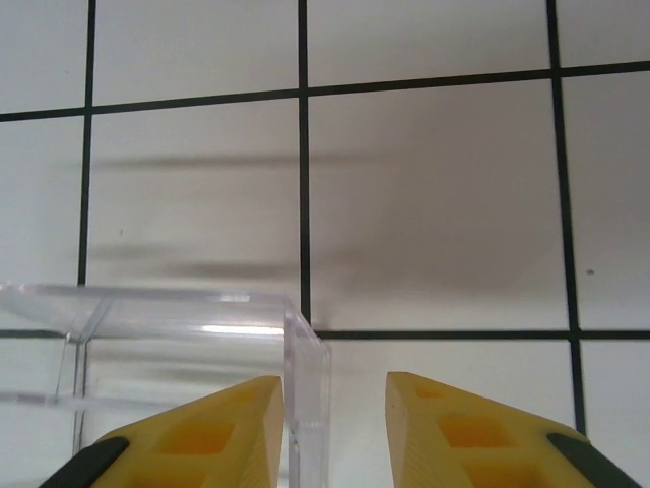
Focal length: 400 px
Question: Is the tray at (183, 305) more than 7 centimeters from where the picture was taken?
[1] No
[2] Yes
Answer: 2

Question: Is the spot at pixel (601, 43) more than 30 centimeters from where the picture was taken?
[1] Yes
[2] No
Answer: 2

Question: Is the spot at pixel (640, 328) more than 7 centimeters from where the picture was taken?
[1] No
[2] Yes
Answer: 2

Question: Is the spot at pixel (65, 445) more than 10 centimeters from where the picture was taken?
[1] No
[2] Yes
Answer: 2

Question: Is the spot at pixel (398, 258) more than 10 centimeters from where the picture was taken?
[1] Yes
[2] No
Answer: 1

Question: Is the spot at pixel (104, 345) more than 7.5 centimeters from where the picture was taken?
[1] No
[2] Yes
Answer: 2

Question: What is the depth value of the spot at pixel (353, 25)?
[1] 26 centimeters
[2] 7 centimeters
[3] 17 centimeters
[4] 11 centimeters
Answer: 3

